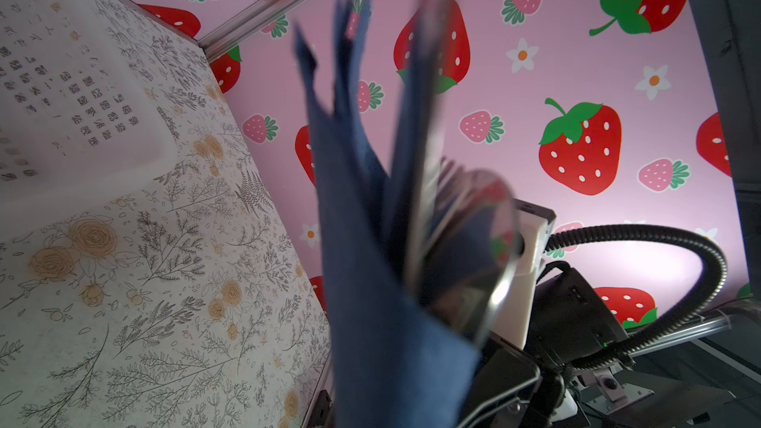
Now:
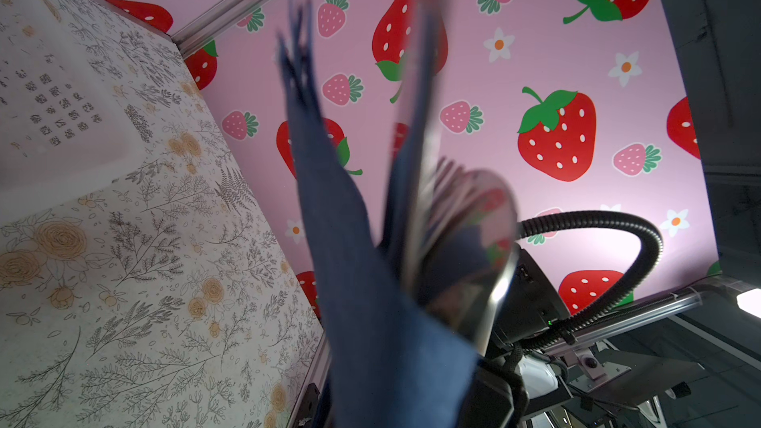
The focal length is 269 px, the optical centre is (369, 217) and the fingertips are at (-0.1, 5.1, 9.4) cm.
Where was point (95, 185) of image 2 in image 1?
[132, 185]
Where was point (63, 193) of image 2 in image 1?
[103, 193]
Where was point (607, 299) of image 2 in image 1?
[668, 321]
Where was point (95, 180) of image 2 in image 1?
[135, 181]
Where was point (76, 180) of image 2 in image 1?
[113, 180]
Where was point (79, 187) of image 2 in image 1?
[118, 187]
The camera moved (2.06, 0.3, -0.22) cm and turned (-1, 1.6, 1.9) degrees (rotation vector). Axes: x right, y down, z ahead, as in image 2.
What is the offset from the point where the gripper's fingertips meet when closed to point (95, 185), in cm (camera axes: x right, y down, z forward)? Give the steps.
Match in image 1: (132, 185)
Lens distortion: small
With the camera's turn undone = (132, 185) rotated by (1, -1.6, -1.9) degrees = (117, 188)
Disparity in x = 117 - 95 = 22 px
Pixels from centre = 117 - 369 = -252 px
Depth = (focal length * move right - pixels from centre * move ahead) / disparity = (269 * 2.06 - (-252) * (-0.22)) / 22 = (554.14 - 55.44) / 22 = 498.7 / 22 = 22.7 cm
Right of the camera = (x - centre x) * depth / focal length = (95 - 369) * 22.7 / 269 = -23.1 cm
Down from the camera = (y - centre y) * depth / focal length = (185 - 217) * 22.7 / 269 = -2.7 cm
Offset = (right, down, depth) - fingertips = (-23.1, -2.7, 22.7) - (-0.1, 5.1, 9.4) = (-23.0, -7.8, 13.3) cm
Between the fingers? no
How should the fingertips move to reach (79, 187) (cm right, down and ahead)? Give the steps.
Match in image 1: (118, 187)
Lens distortion: small
With the camera's turn undone = (118, 187) rotated by (1, -1.6, -1.9) degrees = (102, 190)
Disparity in x = 102 - 79 = 23 px
Pixels from centre = 102 - 369 = -267 px
Depth = (focal length * move right - pixels from centre * move ahead) / disparity = (269 * 2.06 - (-267) * (-0.22)) / 23 = (554.14 - 58.74) / 23 = 495.4 / 23 = 21.5 cm
Right of the camera = (x - centre x) * depth / focal length = (79 - 369) * 21.5 / 269 = -23.2 cm
Down from the camera = (y - centre y) * depth / focal length = (187 - 217) * 21.5 / 269 = -2.4 cm
Offset = (right, down, depth) - fingertips = (-23.2, -2.4, 21.5) - (-0.1, 5.1, 9.4) = (-23.1, -7.5, 12.1) cm
Between the fingers? no
